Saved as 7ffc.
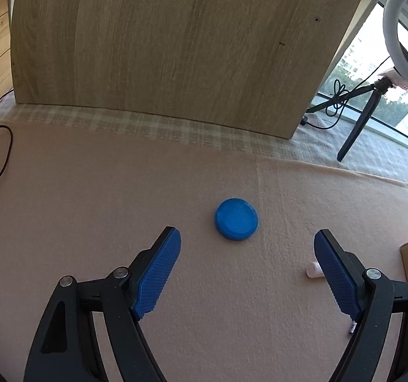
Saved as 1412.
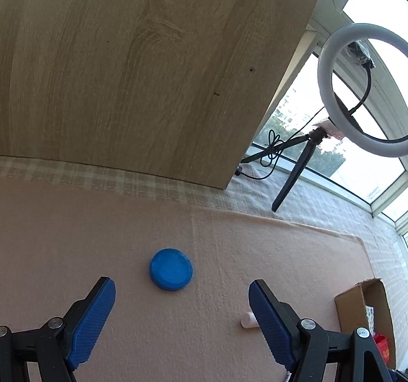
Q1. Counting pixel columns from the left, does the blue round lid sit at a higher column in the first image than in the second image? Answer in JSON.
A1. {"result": "yes"}

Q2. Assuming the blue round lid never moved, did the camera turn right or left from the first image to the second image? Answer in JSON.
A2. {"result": "right"}

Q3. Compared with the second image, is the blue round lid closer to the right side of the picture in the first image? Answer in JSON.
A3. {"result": "yes"}

